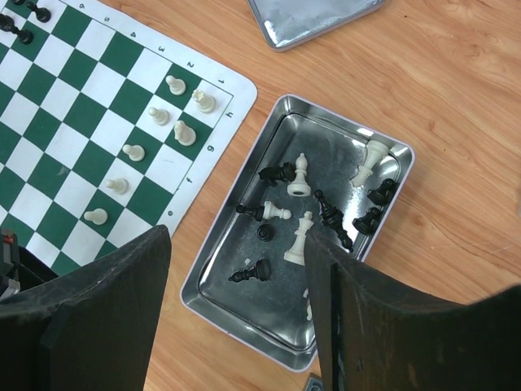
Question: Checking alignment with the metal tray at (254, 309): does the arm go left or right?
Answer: Pretty sure it's right.

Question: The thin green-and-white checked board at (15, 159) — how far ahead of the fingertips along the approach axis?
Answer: About 18.5 centimeters, forward only.

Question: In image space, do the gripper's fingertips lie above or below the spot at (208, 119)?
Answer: In the 2D image, the gripper's fingertips are below the spot at (208, 119).

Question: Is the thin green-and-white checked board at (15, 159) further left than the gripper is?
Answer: Yes

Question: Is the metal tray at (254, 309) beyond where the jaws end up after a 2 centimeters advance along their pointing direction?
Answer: Yes

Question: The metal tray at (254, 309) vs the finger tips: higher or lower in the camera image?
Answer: The metal tray at (254, 309) is lower in the camera image.

